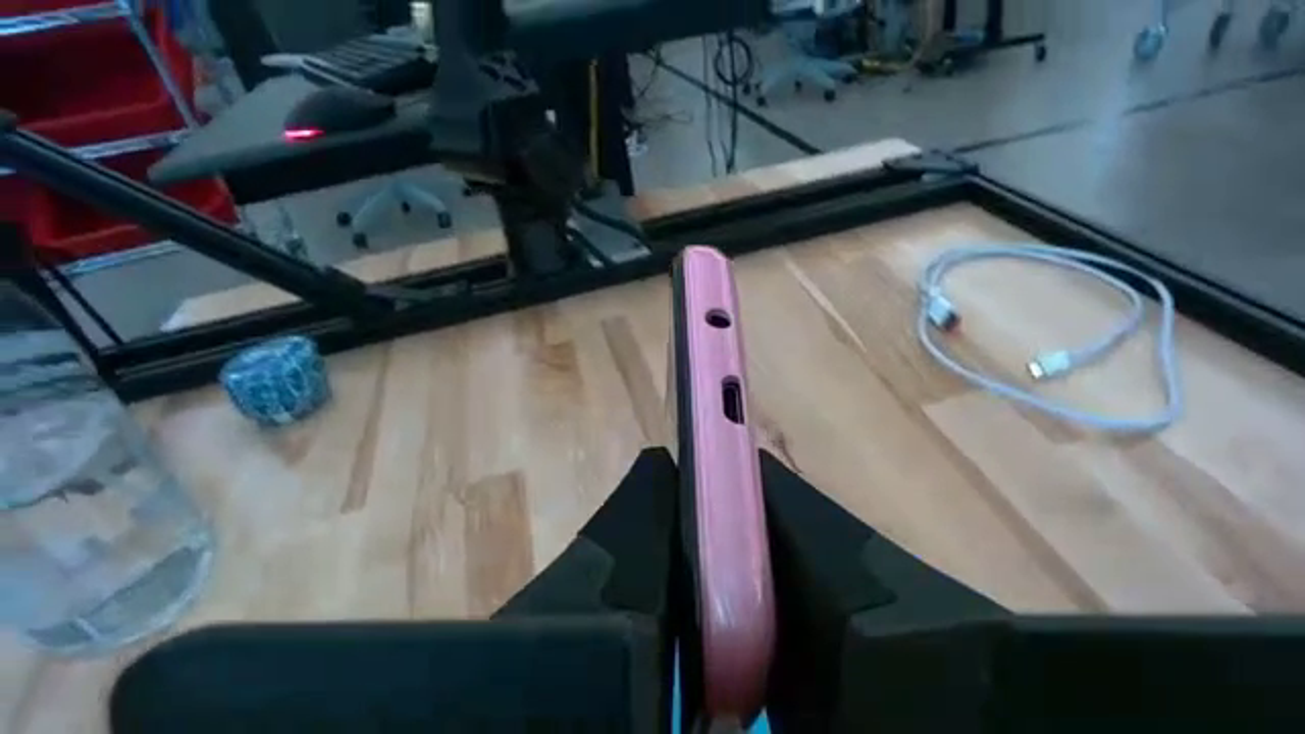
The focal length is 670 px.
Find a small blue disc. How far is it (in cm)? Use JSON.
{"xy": [276, 378], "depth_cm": 42.8}
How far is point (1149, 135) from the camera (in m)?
2.849
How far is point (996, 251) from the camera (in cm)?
49.2
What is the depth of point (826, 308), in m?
0.463
